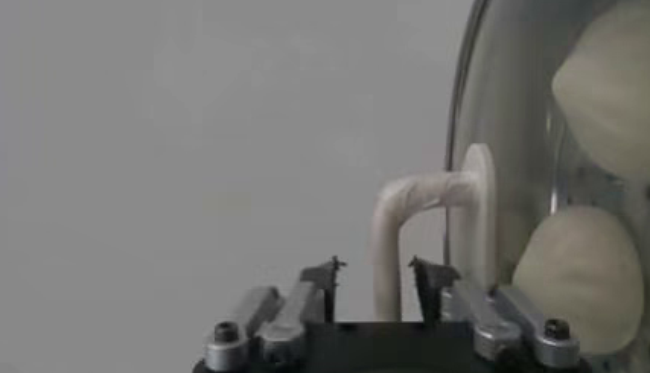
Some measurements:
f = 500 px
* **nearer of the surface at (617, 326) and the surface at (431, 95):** the surface at (617, 326)
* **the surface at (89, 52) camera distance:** 51.3 cm
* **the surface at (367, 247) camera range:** 52.5 cm
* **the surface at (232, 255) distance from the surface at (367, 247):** 13.9 cm
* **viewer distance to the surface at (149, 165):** 51.8 cm
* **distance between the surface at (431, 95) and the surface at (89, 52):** 35.4 cm
